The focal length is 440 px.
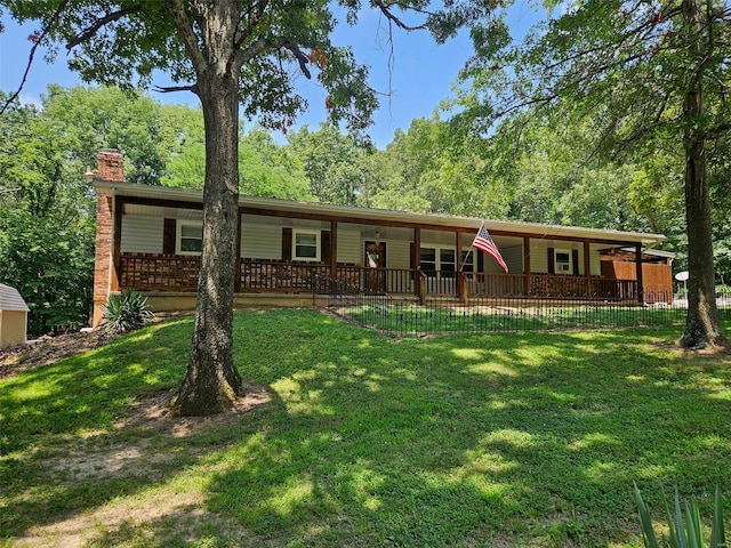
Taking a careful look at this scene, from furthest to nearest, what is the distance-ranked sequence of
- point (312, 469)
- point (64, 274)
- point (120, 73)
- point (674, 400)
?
point (64, 274) → point (120, 73) → point (674, 400) → point (312, 469)

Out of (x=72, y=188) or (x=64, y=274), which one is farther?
(x=72, y=188)

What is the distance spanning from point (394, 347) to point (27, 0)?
9.03 meters

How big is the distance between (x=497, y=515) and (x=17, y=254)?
20.7m

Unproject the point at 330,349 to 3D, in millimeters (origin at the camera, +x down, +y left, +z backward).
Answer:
(1339, 614, -7715)

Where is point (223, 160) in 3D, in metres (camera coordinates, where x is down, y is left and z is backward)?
(-1.49, 1.86, -5.72)

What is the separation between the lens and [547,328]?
10250 millimetres

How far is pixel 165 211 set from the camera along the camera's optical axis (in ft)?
44.2

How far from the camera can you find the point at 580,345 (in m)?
8.30

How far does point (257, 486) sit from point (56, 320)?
18.0m

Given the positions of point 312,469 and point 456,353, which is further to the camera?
point 456,353

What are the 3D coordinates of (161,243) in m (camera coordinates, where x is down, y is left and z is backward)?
(-0.97, 6.53, -14.02)

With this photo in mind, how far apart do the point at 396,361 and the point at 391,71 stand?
229 inches

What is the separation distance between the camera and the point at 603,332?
962 cm

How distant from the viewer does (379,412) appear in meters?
5.01

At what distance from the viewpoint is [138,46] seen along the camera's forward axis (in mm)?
9102

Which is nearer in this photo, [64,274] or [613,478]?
[613,478]

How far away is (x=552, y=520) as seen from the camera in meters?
2.97

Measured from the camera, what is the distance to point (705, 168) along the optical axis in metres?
8.14

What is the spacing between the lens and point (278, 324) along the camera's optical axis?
31.1 ft

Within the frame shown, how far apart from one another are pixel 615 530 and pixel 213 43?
6.70 meters

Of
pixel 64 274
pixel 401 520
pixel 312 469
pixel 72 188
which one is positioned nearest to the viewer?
pixel 401 520

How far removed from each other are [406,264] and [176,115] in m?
23.3
